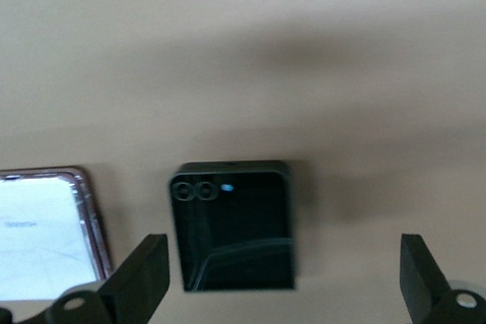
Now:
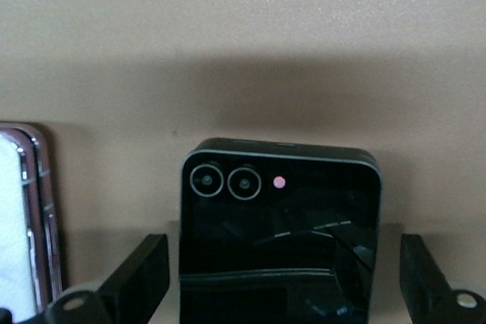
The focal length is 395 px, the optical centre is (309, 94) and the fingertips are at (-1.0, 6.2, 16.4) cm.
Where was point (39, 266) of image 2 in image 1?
[93, 251]
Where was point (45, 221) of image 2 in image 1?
[92, 224]
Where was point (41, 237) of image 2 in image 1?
[91, 233]
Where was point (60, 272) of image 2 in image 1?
[106, 253]
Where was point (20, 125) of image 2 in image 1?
[67, 169]
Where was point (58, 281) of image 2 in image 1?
[105, 259]
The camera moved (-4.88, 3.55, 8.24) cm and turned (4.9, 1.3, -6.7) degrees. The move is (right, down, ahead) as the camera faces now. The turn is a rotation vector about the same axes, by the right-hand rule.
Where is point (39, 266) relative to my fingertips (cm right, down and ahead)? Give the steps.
In image 1: (93, 251)
Lens distortion: small, but there's too little parallax to triangulate reliably
Estimated depth ~ 14.5 cm
Right of the camera ~ -10.1 cm
Down from the camera ~ 6.4 cm
Offset = (right, down, depth) - fingertips = (-10.1, 6.4, 14.5) - (-1.0, 6.2, 16.4) = (-9.1, 0.2, -1.9) cm
Is that point where the fingertips would close? no
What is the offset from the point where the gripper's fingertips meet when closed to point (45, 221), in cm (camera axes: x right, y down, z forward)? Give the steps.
In image 1: (92, 224)
Lens distortion: small
Corrected for the turn = (92, 224) rotated by (-4.9, -1.3, 6.7) degrees = (57, 236)
Shift in y = 236 - 221 = 15 px
Pixels from centre = 236 - 94 = 142 px
Depth = (focal length * move down - pixels from centre * move ahead) / shift = (395 * 3.55 - 142 * 8.24) / 15 = (1402.25 - 1170.08) / 15 = 232.17 / 15 = 15.5 cm
Right of the camera ~ -10.5 cm
Down from the camera ~ 5.1 cm
Offset = (right, down, depth) - fingertips = (-10.5, 5.1, 15.5) - (-1.0, 6.2, 16.4) = (-9.5, -1.1, -0.9) cm
Is that point where the fingertips would close? no
